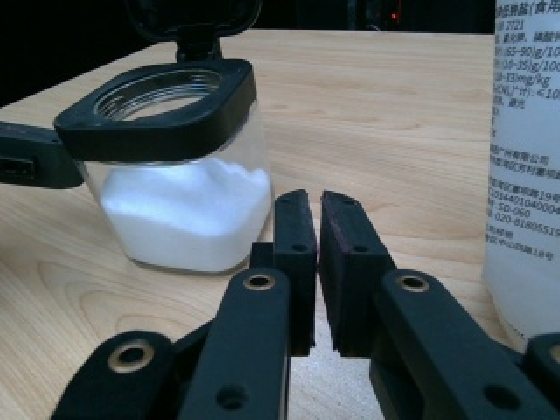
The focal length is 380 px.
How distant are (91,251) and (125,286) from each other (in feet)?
0.135

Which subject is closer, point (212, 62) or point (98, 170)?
point (98, 170)

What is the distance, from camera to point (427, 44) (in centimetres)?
41.7

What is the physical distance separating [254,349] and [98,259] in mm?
187

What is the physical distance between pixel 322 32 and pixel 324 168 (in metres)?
0.342

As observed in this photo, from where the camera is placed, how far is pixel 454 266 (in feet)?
0.561

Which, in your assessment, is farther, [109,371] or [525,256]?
[525,256]

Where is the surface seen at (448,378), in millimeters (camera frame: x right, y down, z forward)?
(19, 19, 43)

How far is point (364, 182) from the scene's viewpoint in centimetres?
23.1

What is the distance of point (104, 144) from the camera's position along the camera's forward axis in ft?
0.485

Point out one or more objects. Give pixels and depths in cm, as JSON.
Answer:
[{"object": "jar", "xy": [182, 198], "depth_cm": 16.2}]

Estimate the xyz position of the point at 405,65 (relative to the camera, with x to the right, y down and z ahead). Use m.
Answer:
(0.125, -0.144, 0.376)

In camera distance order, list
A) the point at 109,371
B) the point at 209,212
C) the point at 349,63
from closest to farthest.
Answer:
the point at 109,371 → the point at 209,212 → the point at 349,63

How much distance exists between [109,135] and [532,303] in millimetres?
153

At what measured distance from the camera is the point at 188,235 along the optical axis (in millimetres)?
174

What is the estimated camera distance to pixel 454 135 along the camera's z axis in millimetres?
260

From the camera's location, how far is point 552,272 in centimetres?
10.2

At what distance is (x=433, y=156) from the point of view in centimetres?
24.4
